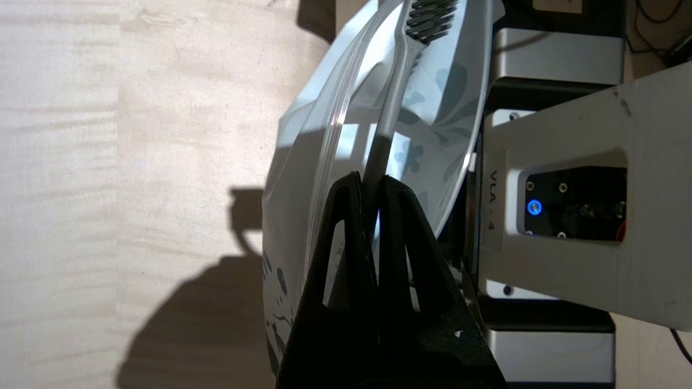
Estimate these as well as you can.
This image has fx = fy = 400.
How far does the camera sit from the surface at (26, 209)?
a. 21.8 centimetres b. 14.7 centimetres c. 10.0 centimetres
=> a. 21.8 centimetres
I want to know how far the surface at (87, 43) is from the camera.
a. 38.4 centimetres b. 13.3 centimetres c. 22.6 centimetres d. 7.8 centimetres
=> c. 22.6 centimetres
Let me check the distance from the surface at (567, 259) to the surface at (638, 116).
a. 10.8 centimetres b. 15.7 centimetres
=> a. 10.8 centimetres
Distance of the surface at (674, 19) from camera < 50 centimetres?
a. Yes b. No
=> b. No
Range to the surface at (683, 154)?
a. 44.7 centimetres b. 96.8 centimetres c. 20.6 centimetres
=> c. 20.6 centimetres
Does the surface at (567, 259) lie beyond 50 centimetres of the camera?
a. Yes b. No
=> b. No
